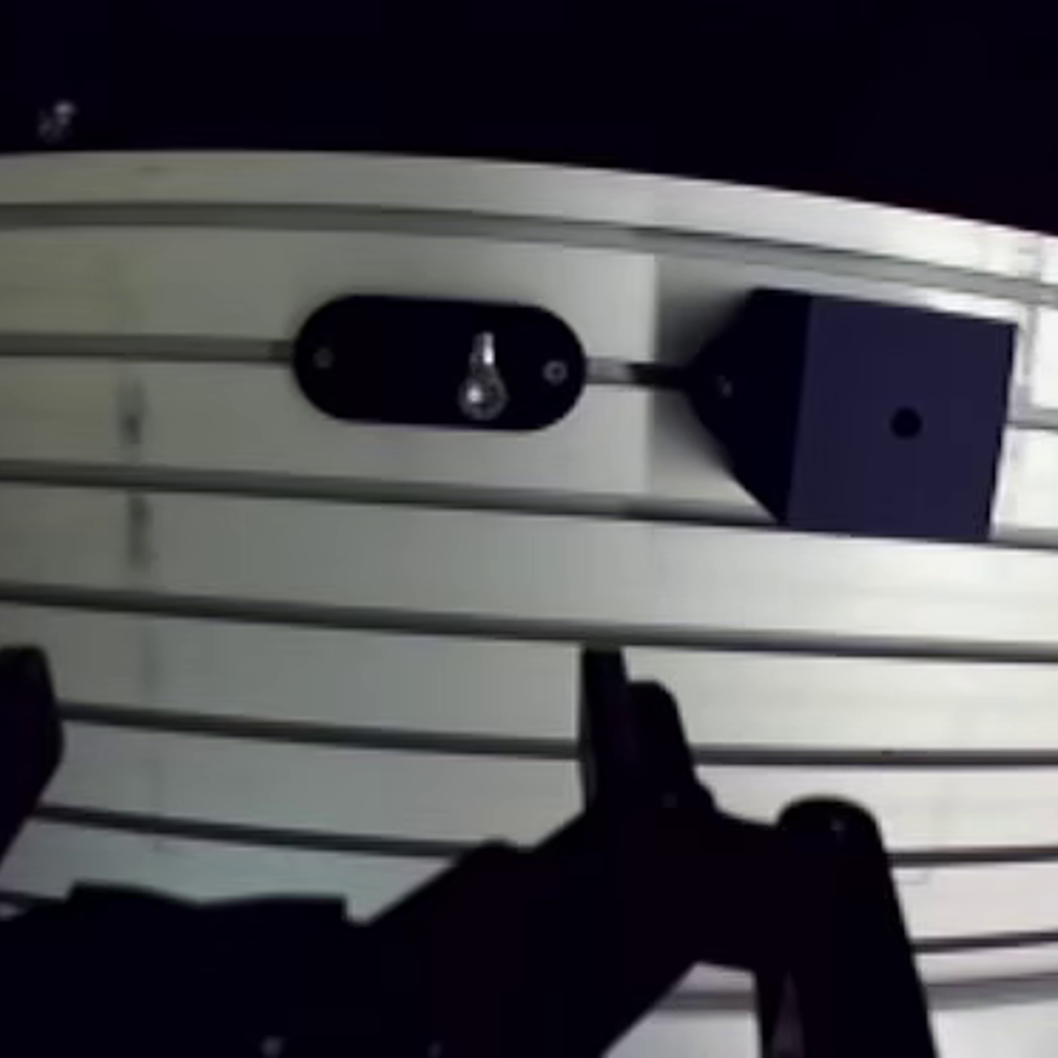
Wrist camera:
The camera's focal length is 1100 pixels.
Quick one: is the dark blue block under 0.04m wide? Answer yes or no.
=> no
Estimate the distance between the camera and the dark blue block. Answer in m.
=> 0.329m
